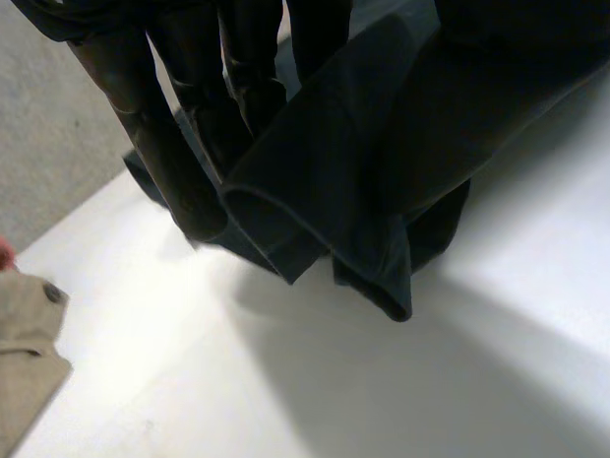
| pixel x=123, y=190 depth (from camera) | 568mm |
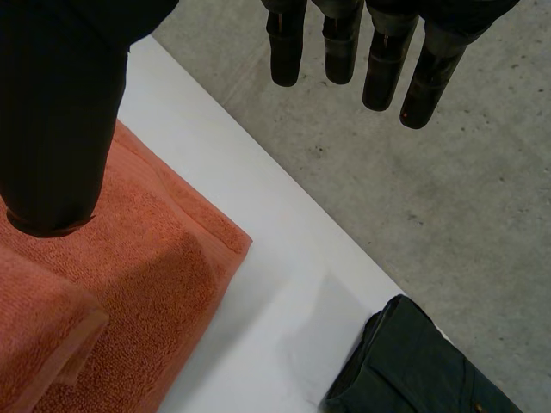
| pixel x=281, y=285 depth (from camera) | 371mm |
